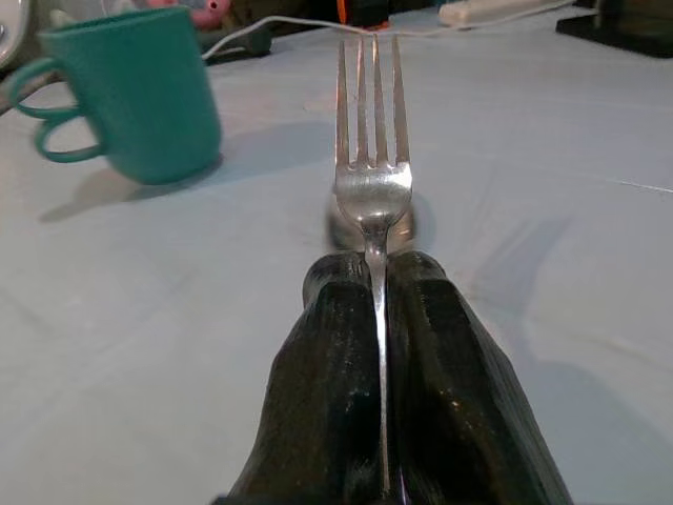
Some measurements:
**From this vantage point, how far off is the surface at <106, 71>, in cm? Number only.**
21.3

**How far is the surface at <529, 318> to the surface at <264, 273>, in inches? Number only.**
4.0

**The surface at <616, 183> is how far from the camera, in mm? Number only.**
200

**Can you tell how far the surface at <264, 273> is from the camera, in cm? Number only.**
17.8

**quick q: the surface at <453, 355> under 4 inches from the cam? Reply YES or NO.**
YES

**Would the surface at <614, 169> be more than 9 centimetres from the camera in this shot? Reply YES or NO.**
YES

